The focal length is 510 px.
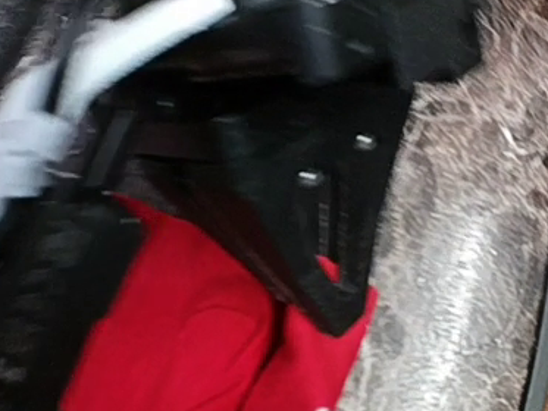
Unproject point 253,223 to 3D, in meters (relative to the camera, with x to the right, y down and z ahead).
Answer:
(-0.004, 0.004, 0.110)

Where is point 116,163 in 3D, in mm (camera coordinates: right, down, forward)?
(-32, -8, 98)

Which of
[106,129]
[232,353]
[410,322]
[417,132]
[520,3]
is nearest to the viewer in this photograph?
[106,129]

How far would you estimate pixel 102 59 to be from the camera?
3.09 inches

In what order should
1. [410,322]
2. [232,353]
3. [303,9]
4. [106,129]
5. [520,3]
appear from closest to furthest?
[303,9] < [106,129] < [232,353] < [410,322] < [520,3]

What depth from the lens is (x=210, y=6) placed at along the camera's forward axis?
81mm

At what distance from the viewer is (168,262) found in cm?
17.4

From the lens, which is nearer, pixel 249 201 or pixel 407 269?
pixel 249 201

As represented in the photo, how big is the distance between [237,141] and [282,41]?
0.092 feet

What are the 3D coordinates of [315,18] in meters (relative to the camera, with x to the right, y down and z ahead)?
(0.006, -0.027, 0.069)

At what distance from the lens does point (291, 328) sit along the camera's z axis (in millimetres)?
150

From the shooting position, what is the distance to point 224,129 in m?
0.093

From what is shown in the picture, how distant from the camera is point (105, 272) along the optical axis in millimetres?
86

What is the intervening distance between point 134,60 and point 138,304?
10.9 cm

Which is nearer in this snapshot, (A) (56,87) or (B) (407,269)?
(A) (56,87)

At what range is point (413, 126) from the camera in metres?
0.211

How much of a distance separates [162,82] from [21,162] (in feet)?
0.134

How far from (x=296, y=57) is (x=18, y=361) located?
6.7 centimetres

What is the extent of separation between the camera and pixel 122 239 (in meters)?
0.089

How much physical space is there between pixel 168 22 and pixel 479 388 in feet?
0.527

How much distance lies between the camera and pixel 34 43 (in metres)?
0.228

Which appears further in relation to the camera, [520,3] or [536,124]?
[520,3]

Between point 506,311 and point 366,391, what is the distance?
6.4 cm
